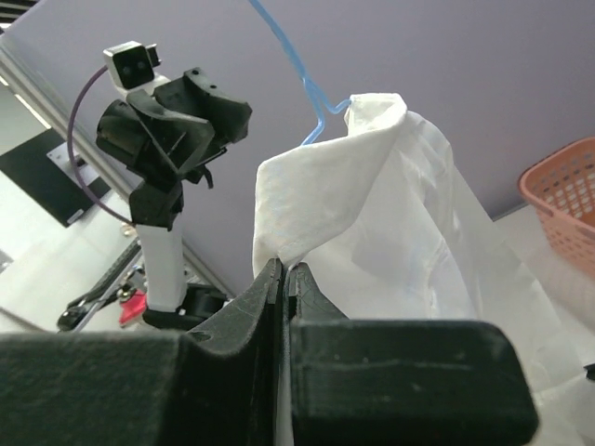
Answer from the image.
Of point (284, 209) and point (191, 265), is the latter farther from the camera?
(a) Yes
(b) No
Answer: a
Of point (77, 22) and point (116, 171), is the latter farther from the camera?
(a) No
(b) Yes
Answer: b
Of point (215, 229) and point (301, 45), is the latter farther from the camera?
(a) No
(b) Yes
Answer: a
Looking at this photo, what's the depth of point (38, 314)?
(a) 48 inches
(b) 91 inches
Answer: b
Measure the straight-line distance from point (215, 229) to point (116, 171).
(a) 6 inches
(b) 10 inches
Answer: b
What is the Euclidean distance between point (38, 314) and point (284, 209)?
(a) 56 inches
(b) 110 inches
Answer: b
